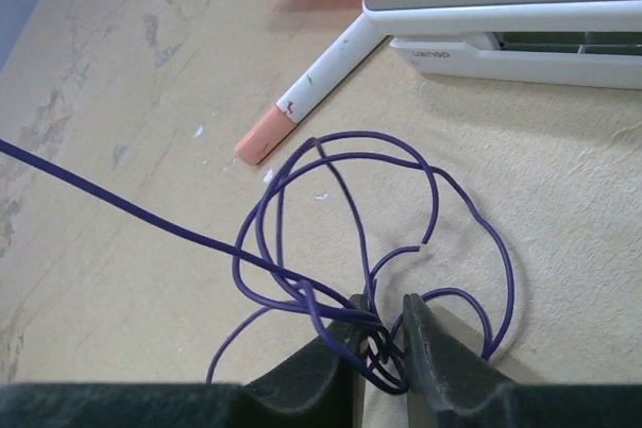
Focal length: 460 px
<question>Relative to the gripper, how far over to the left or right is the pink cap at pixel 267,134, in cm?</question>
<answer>Left 5.4 cm</answer>
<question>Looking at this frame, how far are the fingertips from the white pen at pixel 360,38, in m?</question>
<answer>0.112 m</answer>
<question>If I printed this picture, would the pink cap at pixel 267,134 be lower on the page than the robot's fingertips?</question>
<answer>No</answer>
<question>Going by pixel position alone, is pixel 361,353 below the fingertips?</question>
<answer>Yes</answer>
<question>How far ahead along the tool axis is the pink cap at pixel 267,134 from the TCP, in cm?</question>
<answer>9.1 cm</answer>
